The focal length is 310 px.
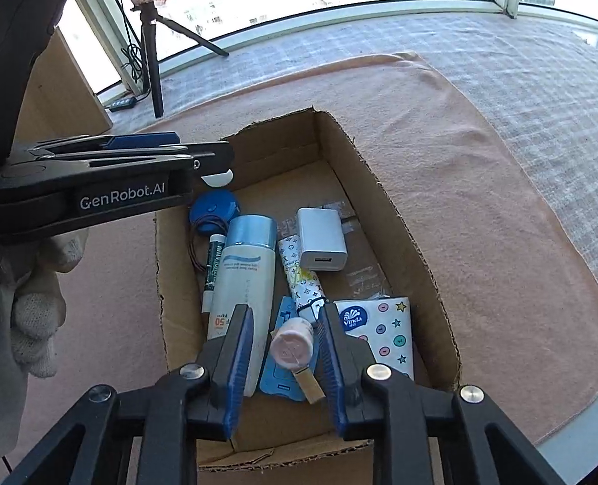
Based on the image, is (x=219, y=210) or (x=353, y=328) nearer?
(x=353, y=328)

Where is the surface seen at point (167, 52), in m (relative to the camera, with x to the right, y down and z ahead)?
(-0.267, -0.393, 0.506)

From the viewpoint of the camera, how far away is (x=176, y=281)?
228 mm

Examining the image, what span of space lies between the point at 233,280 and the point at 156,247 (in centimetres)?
6.6

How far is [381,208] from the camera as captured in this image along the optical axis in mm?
214

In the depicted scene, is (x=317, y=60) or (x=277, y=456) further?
(x=317, y=60)

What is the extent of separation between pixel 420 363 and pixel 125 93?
664 mm

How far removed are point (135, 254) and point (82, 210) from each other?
0.24 metres

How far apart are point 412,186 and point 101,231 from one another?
1.190ft

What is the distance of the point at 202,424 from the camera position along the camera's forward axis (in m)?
0.06

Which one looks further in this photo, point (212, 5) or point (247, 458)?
point (212, 5)

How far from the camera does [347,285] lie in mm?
242

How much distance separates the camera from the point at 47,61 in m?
0.32

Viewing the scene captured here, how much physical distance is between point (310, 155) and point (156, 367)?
0.821ft

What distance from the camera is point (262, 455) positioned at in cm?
16.2

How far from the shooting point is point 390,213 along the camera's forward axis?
0.20 metres

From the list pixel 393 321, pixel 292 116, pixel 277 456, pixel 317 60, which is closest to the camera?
pixel 277 456

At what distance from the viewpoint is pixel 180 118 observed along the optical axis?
1.342ft

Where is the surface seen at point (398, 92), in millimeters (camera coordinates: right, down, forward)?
(131, -193, 353)

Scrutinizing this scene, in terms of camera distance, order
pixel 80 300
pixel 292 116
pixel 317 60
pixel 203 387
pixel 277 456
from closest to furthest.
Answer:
pixel 203 387 < pixel 277 456 < pixel 292 116 < pixel 80 300 < pixel 317 60

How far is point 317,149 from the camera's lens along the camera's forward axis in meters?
0.30

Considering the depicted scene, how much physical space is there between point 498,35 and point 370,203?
0.56 m

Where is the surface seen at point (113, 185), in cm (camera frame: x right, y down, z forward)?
(-6.2, -1.9, 8.9)
